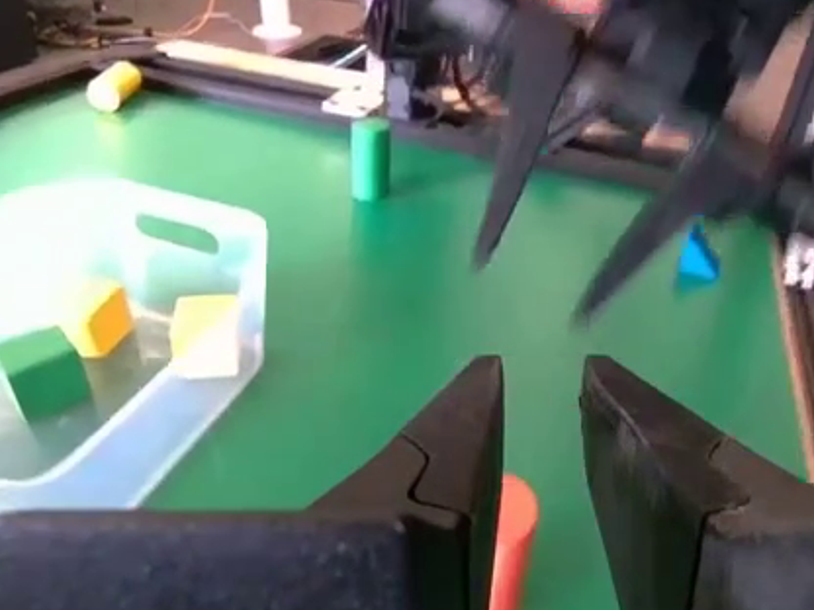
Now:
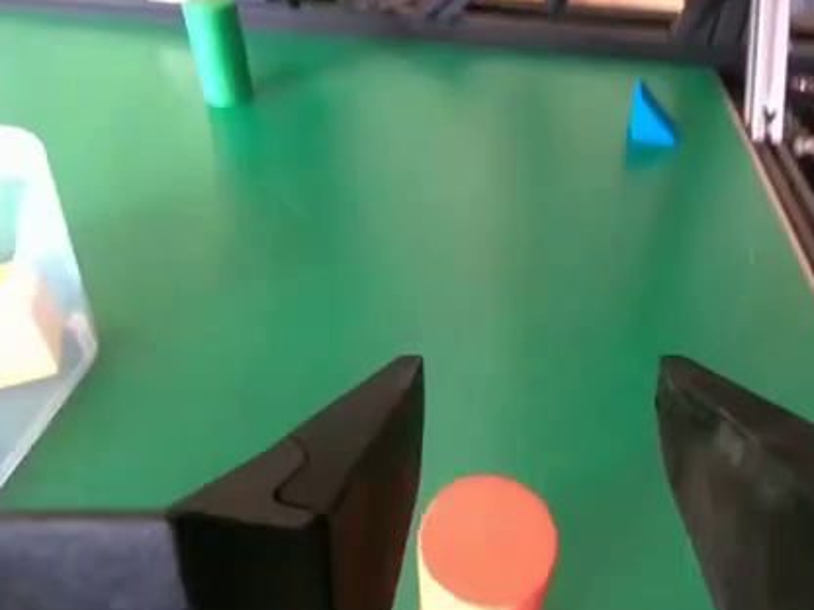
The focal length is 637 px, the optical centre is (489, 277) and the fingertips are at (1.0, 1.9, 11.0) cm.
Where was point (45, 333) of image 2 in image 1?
[237, 345]
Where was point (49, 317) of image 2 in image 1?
[241, 335]
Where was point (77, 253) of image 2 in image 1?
[266, 295]
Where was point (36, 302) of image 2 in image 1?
[238, 323]
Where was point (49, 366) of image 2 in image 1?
[234, 369]
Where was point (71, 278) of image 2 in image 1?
[259, 311]
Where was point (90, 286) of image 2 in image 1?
[267, 318]
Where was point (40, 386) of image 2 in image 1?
[225, 382]
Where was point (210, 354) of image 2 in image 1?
[334, 379]
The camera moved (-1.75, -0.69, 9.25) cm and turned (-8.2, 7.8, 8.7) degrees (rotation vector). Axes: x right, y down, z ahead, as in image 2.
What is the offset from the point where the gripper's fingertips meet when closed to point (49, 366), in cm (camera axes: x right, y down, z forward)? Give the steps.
In image 1: (234, 369)
Lens distortion: small
Without the rotation = (234, 369) rotated by (8.2, -7.8, -8.7) degrees = (143, 326)
Disparity in x = 143 − 49 = 94 px
Pixels from centre = 143 − 489 = -346 px
Depth = (focal length × move right − pixels from centre × move ahead) ÷ disparity = (637 × (-1.75) − (-346) × 9.25) ÷ 94 = (-1114.75 − (-3200.5)) ÷ 94 = 2085.75 ÷ 94 = 22.2 cm
Right of the camera ≈ -15.5 cm
Down from the camera ≈ 3.2 cm
Offset = (right, down, depth) − fingertips = (-15.5, 3.2, 22.2) − (1.0, 1.9, 11.0) = (-16.5, 1.3, 11.2) cm
If I closed now, would that point be between the fingertips? no
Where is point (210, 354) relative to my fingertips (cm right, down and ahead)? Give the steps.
In image 1: (334, 379)
Lens distortion: small
Without the rotation = (334, 379) rotated by (8.2, -7.8, -8.7) degrees = (253, 319)
Disparity in x = 253 − 210 = 43 px
Pixels from centre = 253 − 489 = -236 px
Depth = (focal length × move right − pixels from centre × move ahead) ÷ disparity = (637 × (-1.75) − (-236) × 9.25) ÷ 43 = (-1114.75 − (-2183)) ÷ 43 = 1068.25 ÷ 43 = 24.8 cm
Right of the camera = (x − centre x) × depth ÷ focal length = (210 − 489) × 24.8 ÷ 637 = -10.9 cm
Down from the camera = (y − centre y) × depth ÷ focal length = (354 − 277) × 24.8 ÷ 637 = 3.0 cm
Offset = (right, down, depth) − fingertips = (-10.9, 3.0, 24.8) − (1.0, 1.9, 11.0) = (-11.9, 1.1, 13.8) cm
If I closed now, would that point be between the fingertips? no
